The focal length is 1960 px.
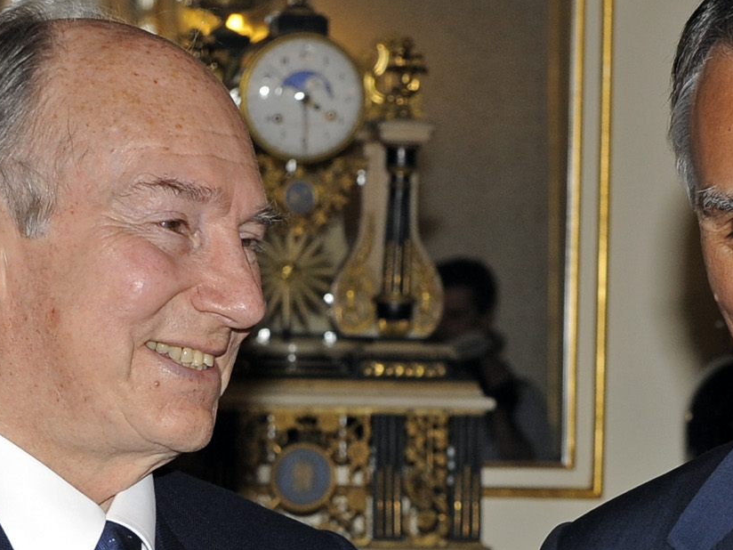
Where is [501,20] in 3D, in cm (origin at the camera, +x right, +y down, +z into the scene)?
(28, -53, 407)

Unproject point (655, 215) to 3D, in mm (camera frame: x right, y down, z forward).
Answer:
(597, -123, 4042)

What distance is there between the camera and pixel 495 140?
4.06m

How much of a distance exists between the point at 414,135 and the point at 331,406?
1.78 feet

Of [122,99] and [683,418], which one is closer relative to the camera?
[122,99]

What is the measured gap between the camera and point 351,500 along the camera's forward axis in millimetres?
3621

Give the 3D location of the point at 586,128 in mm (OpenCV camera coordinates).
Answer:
(455, -302, 4052)

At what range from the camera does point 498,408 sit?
13.2 ft

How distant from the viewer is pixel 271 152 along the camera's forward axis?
3717 millimetres

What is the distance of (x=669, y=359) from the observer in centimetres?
405

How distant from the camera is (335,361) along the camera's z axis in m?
3.68

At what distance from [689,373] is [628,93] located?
0.59m

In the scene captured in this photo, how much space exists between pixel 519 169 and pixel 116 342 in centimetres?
249

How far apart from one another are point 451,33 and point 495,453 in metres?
0.87

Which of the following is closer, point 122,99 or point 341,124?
point 122,99

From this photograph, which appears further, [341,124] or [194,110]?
[341,124]

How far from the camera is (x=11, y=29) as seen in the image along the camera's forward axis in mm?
1747

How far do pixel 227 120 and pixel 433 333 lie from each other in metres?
2.19

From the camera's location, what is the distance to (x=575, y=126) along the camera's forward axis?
405 centimetres

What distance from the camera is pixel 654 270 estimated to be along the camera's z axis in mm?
4042

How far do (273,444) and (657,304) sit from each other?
3.06 feet
